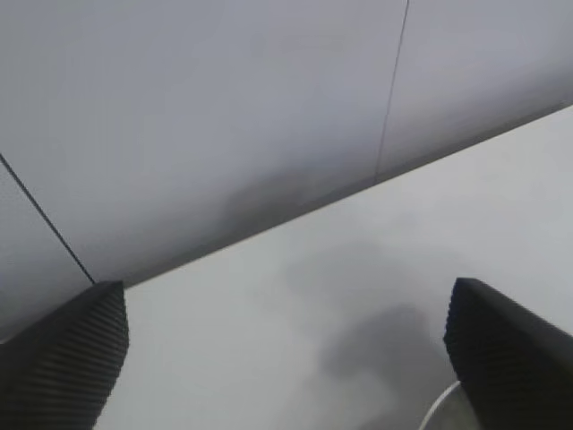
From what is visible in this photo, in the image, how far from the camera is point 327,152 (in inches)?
22.60

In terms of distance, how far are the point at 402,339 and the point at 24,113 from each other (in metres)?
0.379

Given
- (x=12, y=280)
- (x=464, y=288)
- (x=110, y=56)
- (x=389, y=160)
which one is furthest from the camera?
(x=389, y=160)

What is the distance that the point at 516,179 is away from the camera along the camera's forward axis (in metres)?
0.557

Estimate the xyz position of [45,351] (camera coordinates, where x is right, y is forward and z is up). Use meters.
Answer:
(-0.046, 0.086, -0.027)

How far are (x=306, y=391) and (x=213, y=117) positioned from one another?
0.268 metres

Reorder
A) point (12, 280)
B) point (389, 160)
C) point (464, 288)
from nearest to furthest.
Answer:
point (464, 288) < point (12, 280) < point (389, 160)

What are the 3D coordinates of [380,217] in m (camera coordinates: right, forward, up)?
(0.100, 0.525, -0.016)

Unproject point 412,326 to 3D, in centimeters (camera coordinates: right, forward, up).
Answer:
(11.4, 44.1, -11.7)

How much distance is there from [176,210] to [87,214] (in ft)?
0.306

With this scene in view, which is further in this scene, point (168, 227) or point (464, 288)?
point (168, 227)

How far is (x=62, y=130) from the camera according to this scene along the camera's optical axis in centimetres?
39.6

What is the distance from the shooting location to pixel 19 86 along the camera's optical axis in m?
0.355

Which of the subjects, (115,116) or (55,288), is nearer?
(115,116)

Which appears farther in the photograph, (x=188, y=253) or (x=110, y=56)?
(x=188, y=253)

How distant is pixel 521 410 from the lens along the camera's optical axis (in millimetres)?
90

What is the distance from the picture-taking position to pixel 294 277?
0.476 m

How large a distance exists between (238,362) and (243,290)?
7.2 cm

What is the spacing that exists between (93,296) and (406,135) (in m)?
0.566

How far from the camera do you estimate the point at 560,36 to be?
2.063 feet

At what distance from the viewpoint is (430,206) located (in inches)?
20.99

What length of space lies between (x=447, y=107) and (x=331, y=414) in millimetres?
421

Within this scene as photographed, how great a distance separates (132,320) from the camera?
44.7 cm
